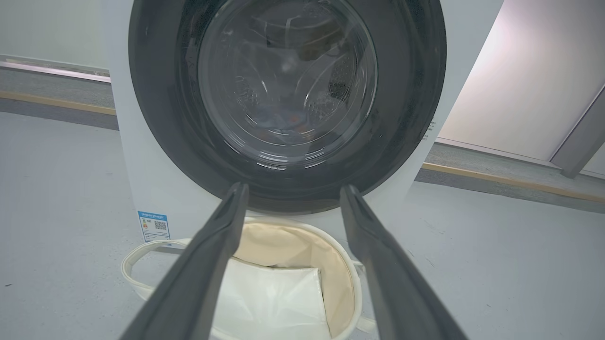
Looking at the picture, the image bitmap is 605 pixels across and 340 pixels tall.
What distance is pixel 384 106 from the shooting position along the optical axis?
39.6 cm

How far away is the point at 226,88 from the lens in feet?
1.41

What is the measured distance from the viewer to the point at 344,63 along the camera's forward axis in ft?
1.32

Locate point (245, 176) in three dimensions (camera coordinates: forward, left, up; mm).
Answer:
(455, 107, -24)

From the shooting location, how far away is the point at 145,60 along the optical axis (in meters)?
0.34

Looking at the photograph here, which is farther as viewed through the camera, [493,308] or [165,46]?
[493,308]

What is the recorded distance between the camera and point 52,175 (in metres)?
0.82

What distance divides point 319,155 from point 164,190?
34.9 cm

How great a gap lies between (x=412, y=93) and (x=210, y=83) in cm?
34.5

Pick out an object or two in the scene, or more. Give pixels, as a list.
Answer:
- clothes (283,127)

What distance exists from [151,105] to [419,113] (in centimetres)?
44.2

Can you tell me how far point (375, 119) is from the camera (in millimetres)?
412

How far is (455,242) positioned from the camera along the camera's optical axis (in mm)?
871

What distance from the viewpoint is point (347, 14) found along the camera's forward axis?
1.154 feet

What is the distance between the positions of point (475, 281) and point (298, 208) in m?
0.68

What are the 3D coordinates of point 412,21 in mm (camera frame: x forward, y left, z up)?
(321, -158, 203)

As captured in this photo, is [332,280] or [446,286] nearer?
[332,280]

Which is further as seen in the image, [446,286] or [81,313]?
[446,286]
